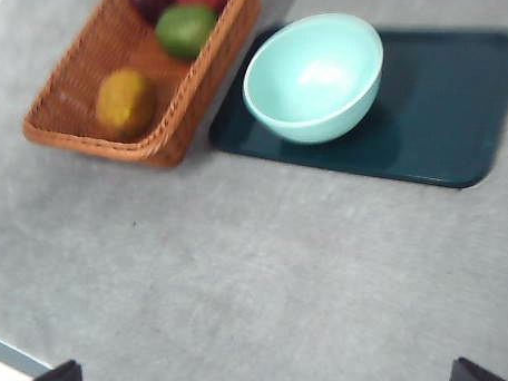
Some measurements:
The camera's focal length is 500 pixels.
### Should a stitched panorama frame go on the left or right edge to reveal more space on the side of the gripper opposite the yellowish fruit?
Right.

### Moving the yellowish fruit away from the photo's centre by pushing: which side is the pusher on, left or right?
Right.

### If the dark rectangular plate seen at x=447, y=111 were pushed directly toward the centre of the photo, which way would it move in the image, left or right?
Left.

